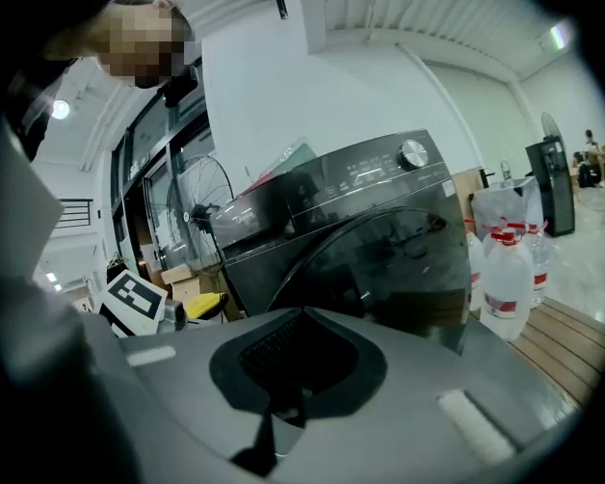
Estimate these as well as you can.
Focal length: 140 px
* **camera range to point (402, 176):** 0.24 metres.
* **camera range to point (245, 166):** 1.03 metres.
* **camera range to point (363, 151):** 0.25 metres.
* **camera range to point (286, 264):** 0.29 metres.
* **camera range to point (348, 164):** 0.26 metres.
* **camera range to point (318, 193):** 0.27 metres.
